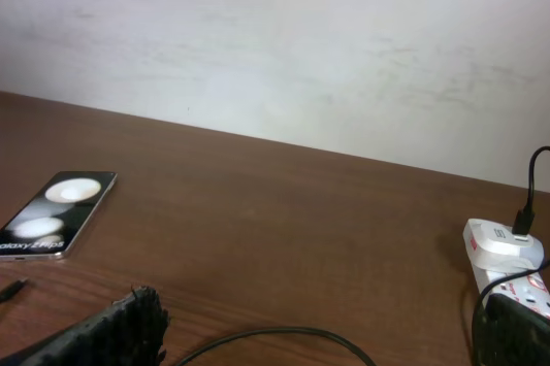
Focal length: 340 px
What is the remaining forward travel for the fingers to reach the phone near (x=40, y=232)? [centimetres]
21.3 cm
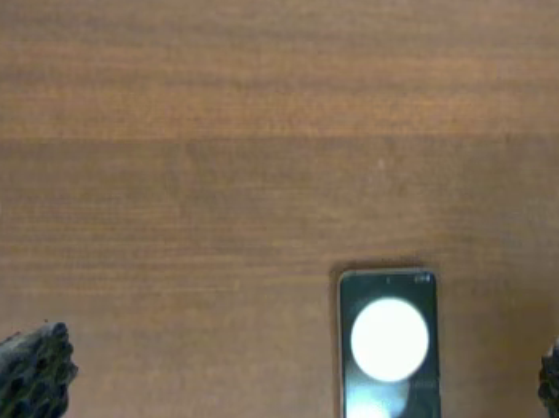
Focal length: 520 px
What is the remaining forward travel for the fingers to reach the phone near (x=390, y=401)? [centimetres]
18.3 cm
